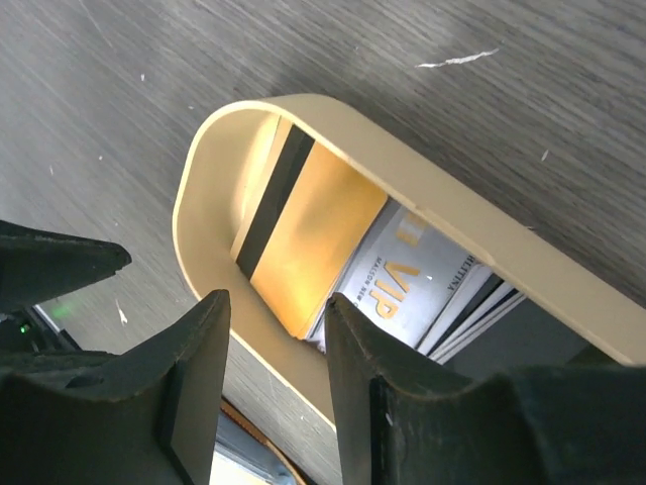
Prompt: Which lies at a shorter distance from the camera: the surface at 439,383 or the surface at 515,61?
Response: the surface at 439,383

Prompt: Checking: how far is the surface at 448,227 from my camera right now, in cm? No need to be exact.
Response: 12 centimeters

Prompt: Need depth of the surface at 327,254 from the camera. Answer in cm. No need to be exact.
Response: 17 centimeters

Prompt: Camera-to-surface at 261,377 range, in cm? No need to be exact.
Response: 26 centimeters

Prompt: Depth ordering question: the surface at 249,366 in front of the surface at 600,69 relative to the camera?
Response: nope

